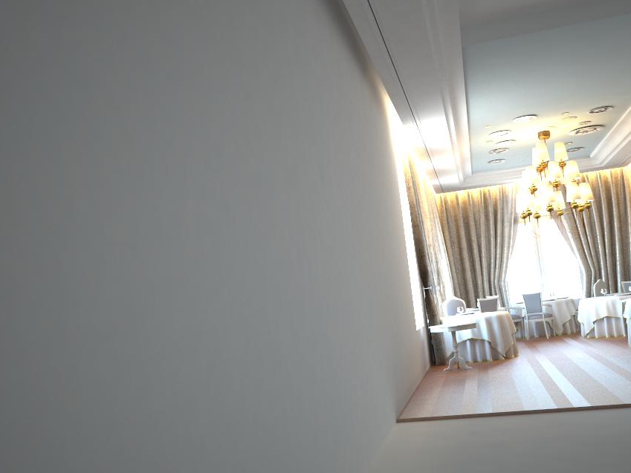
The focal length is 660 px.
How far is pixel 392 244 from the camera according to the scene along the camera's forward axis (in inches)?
356

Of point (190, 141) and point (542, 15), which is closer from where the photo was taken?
point (190, 141)

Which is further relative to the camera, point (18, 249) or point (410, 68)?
point (410, 68)

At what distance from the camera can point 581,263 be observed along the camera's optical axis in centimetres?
1723

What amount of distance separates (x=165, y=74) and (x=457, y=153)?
1152 cm

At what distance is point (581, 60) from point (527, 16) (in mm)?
1658

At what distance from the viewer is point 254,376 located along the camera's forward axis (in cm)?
312

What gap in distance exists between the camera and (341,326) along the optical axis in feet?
16.9

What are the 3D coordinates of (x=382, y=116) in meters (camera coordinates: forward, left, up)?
(9.85, -1.00, 1.78)

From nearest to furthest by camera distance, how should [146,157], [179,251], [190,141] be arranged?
[146,157] < [179,251] < [190,141]

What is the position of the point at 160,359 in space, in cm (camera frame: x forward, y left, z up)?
(225, 53, -42)

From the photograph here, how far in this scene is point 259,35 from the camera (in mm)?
3986

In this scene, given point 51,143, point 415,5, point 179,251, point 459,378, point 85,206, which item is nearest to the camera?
point 51,143

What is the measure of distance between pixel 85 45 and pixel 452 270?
16713mm

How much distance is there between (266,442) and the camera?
3154 mm

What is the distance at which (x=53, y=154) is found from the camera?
182 centimetres

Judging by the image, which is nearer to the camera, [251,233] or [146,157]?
[146,157]

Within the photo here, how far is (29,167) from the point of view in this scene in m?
1.71

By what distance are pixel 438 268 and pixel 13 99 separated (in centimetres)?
1372

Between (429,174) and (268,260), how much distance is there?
12194mm

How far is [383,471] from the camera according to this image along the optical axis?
5277 millimetres

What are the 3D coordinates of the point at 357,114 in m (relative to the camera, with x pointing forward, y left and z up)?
(7.46, -0.48, 1.37)

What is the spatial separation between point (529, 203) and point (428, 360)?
3654 mm
